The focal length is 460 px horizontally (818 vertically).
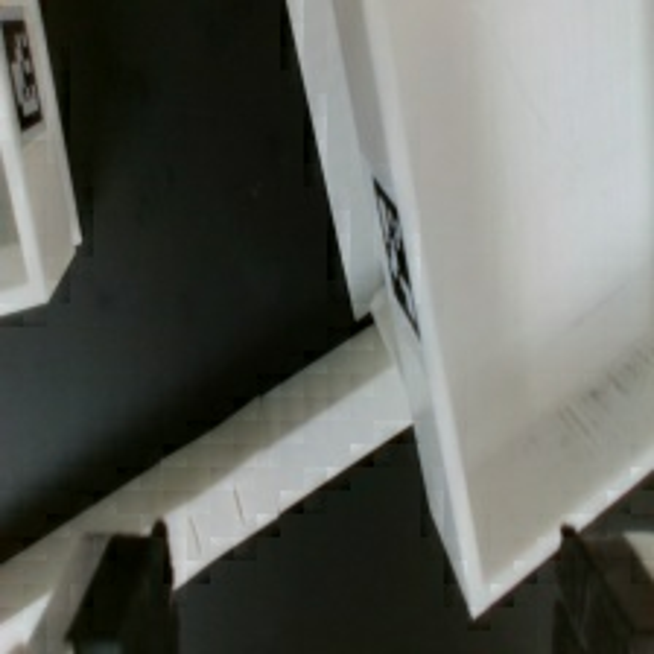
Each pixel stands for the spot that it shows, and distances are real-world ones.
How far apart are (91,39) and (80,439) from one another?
3.97 inches

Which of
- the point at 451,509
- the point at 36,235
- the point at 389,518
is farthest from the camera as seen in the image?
the point at 389,518

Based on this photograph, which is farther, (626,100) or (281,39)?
(281,39)

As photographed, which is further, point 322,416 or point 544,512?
point 322,416

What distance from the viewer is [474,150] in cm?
12.2

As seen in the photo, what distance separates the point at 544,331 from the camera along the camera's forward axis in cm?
13.8

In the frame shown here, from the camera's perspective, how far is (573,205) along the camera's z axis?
0.132 metres

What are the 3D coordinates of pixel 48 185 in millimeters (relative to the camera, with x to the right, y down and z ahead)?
(-103, -28, 169)

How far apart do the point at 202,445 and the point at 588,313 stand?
164mm

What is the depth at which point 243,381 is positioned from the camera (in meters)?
0.224

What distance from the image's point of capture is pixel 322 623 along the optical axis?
0.265 m

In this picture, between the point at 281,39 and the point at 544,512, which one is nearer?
the point at 544,512

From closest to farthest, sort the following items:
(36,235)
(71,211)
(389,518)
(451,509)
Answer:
(451,509), (36,235), (71,211), (389,518)

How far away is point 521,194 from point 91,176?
16.5 cm

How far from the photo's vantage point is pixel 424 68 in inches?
4.52

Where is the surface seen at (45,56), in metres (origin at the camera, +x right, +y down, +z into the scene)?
(-0.110, -0.057, 0.178)

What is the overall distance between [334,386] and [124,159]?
0.106 m

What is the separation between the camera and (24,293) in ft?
0.506

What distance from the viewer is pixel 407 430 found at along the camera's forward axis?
0.250 meters

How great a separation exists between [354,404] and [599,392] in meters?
0.099

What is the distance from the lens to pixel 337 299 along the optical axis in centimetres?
22.6

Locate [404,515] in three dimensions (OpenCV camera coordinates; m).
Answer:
(0.041, 0.062, 0.261)

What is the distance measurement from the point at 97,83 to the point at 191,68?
0.036 m
